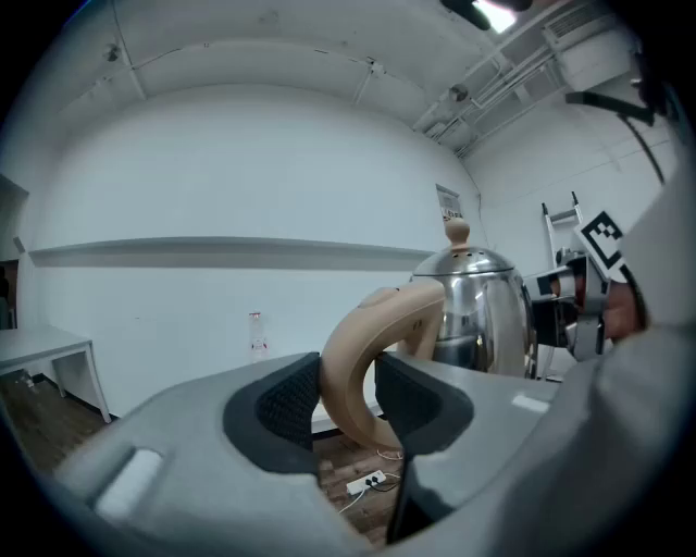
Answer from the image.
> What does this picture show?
A gripper with black finger pads is holding the tan handle of a shiny metal kettle in a white-walled room.
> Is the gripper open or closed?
The gripper is closed around a tan handle.
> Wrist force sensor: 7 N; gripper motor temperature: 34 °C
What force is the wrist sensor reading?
The wrist force sensor reads 7 N.
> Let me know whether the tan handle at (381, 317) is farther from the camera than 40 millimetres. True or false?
true
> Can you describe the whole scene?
A wide fisheye view shows a gripper holding a shiny metal kettle by its tan handle, with another device carrying a black-and-white square marker on the right. Behind them is a large white wall with a long ledge, with a white table on the left and a ladder on the right. A white power strip with cords lies on the wood-look floor, and pipes and ducts run along the ceiling.
